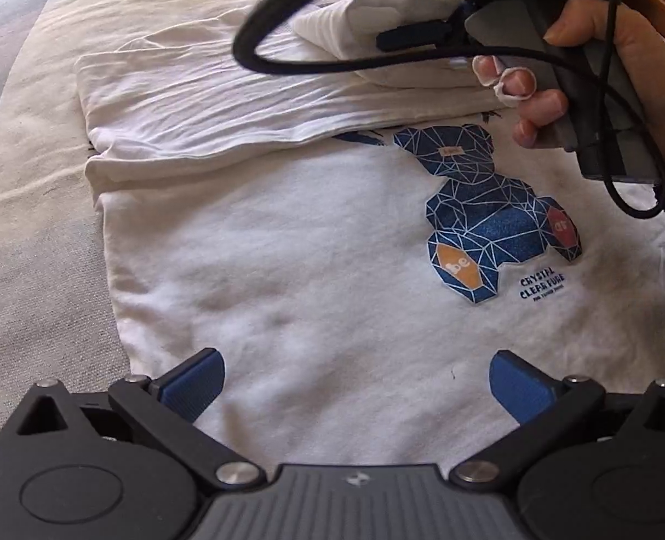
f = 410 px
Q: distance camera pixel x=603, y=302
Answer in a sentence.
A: I'd estimate 19 cm.
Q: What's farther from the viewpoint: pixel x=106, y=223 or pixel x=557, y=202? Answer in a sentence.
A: Pixel x=557, y=202 is the more distant one.
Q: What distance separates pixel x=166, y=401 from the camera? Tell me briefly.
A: Close to 10 cm.
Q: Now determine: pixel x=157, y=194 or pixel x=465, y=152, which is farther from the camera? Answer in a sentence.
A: Pixel x=465, y=152 lies farther out.
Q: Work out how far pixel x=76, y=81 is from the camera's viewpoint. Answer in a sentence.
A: It's roughly 23 cm from the lens.
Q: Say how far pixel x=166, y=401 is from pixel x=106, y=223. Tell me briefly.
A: 11 cm or so.
